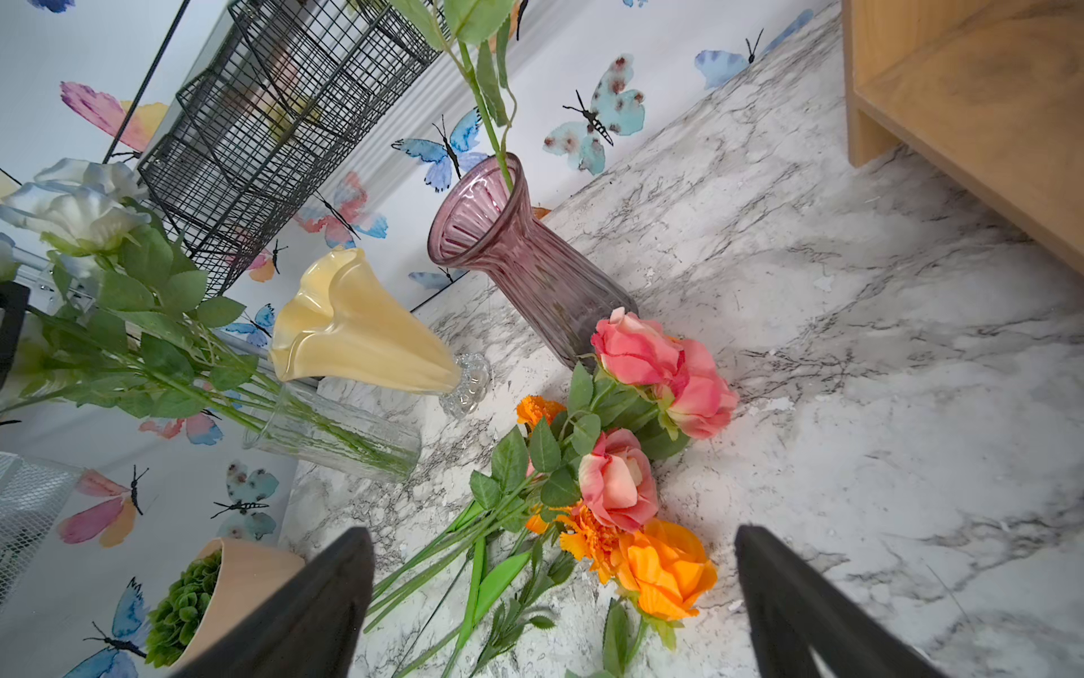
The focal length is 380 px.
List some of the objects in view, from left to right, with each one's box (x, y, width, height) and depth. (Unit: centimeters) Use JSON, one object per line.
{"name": "potted green plant", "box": [146, 538, 158, 129], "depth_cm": 47.9}
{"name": "clear glass vase", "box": [243, 383, 178, 100], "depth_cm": 43.2}
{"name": "yellow glass vase", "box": [269, 249, 215, 156], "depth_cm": 34.9}
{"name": "purple glass vase", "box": [428, 154, 209, 214], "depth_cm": 33.4}
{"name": "orange artificial flower", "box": [517, 396, 49, 33], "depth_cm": 39.2}
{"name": "orange artificial flower", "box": [555, 502, 68, 82], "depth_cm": 29.7}
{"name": "pink artificial rose", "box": [578, 429, 80, 103], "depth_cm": 28.4}
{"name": "pink artificial rose", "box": [591, 307, 89, 79], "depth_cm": 29.8}
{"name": "orange artificial flower", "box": [614, 519, 103, 102], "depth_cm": 25.6}
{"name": "pink artificial rose", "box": [655, 340, 83, 99], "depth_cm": 29.5}

